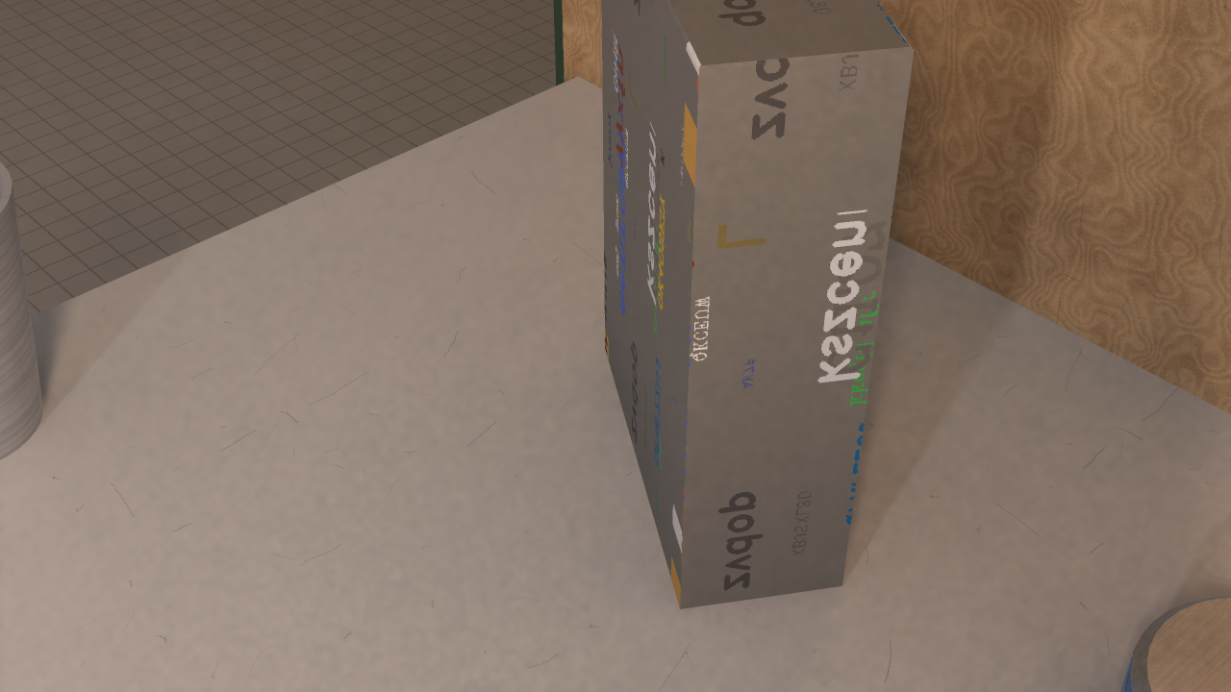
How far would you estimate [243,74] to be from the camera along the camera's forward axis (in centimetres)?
273.1

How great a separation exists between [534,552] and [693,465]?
0.093 meters

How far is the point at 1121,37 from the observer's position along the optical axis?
56.9cm

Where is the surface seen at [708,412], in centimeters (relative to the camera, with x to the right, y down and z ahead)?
(2.9, 2.1, 46.9)

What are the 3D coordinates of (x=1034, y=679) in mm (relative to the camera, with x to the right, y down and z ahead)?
(141, 112, 500)

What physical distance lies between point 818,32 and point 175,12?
2753mm

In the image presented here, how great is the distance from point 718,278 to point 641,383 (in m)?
0.120

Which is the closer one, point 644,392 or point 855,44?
point 855,44

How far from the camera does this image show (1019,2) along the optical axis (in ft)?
1.958

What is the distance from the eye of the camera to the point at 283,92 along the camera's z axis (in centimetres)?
267.6

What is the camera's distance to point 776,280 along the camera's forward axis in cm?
44.1

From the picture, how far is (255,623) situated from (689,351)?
0.622 ft

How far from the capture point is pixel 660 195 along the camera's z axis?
47.0 cm

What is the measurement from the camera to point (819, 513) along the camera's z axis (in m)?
0.507

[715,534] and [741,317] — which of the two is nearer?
[741,317]

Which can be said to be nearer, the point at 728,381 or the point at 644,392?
the point at 728,381

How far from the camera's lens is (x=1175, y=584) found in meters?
0.534
